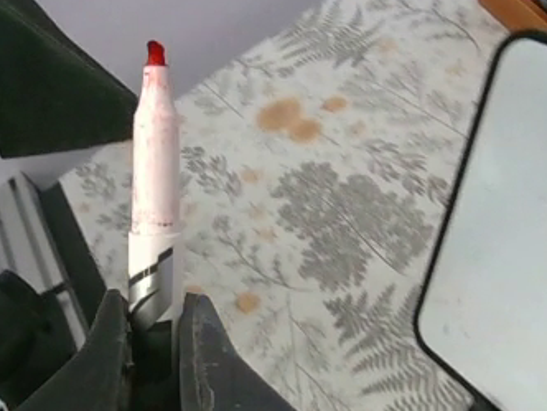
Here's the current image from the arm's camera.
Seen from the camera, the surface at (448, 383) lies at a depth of 48.0cm.
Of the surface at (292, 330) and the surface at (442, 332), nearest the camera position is the surface at (442, 332).
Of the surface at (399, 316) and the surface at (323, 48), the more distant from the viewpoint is the surface at (323, 48).
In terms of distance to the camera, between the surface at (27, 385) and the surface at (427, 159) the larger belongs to the surface at (427, 159).
